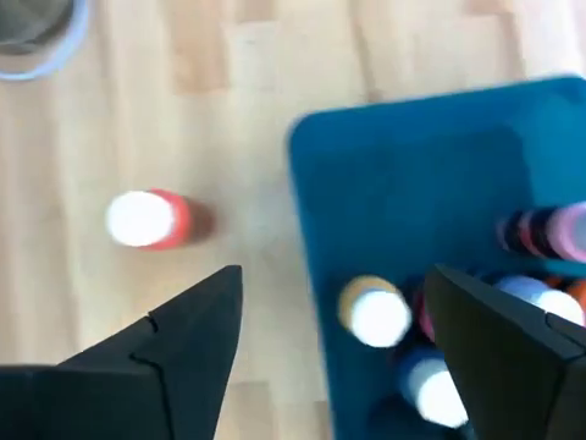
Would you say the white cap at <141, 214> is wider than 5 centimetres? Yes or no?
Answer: no
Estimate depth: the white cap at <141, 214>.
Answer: 19.2 centimetres
